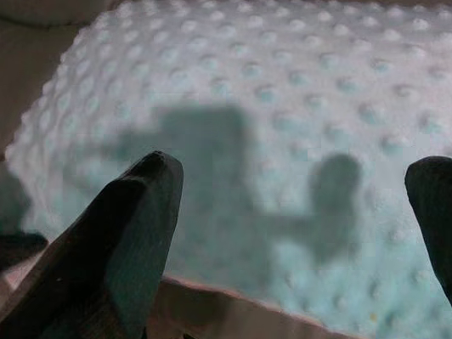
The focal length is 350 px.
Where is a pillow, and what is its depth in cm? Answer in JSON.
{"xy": [334, 115], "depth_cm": 16.2}
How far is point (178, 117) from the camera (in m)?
0.177
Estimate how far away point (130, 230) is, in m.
0.067
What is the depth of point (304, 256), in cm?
16.4
